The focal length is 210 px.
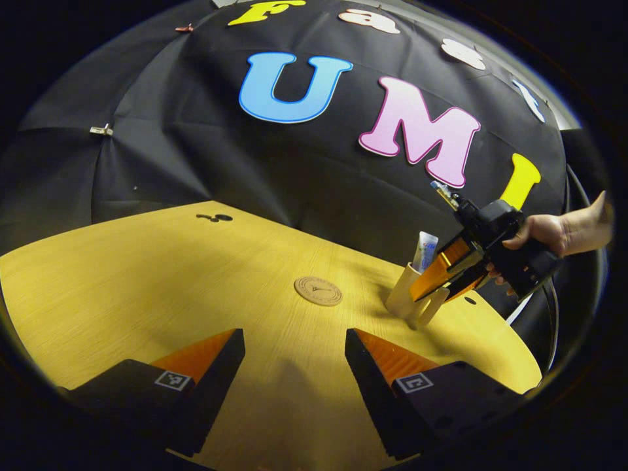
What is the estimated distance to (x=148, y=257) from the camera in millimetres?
251

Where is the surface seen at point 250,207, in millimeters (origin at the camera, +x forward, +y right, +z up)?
(661, -207, 108)

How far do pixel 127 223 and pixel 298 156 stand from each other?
487mm

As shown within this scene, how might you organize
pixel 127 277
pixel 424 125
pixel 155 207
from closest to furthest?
pixel 127 277 < pixel 424 125 < pixel 155 207

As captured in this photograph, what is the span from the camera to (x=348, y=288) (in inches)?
15.72

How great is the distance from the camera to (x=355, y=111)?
1.596 feet

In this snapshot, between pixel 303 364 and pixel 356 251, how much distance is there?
0.524m

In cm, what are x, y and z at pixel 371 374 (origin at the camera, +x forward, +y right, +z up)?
(8.8, 3.4, -8.6)

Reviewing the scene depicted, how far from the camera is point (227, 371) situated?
3.61 inches

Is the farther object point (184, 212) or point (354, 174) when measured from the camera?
point (354, 174)

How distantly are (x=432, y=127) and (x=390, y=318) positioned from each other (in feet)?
1.945

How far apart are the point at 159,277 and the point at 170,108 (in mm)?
688

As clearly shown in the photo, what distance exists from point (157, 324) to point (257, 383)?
0.123 meters

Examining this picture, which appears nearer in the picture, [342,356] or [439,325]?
[342,356]

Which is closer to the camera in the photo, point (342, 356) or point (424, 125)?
point (342, 356)

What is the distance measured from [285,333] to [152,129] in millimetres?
792

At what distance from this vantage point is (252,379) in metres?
0.143

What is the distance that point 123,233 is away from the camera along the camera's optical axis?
0.885 ft

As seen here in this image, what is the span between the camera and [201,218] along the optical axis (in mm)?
493

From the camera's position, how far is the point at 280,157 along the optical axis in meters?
0.571

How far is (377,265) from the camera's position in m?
0.608

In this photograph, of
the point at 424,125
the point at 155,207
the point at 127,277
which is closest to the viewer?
the point at 127,277

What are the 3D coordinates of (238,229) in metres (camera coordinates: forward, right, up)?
(0.507, -0.192, 0.017)
